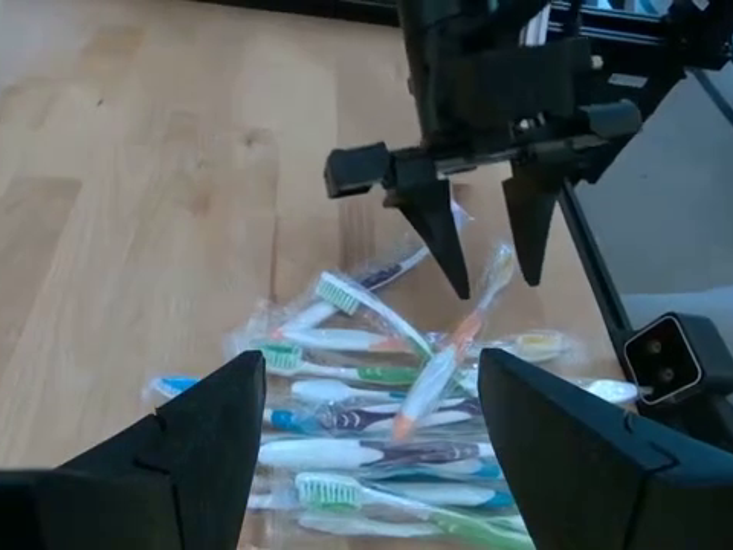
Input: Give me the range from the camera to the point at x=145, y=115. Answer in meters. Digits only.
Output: 0.392
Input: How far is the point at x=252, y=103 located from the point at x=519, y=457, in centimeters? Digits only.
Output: 40.4
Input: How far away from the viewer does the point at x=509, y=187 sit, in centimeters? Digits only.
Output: 32.5
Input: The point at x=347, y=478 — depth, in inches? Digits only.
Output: 8.8
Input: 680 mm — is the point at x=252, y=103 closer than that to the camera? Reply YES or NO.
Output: YES
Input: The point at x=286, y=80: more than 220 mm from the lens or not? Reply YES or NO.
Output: YES
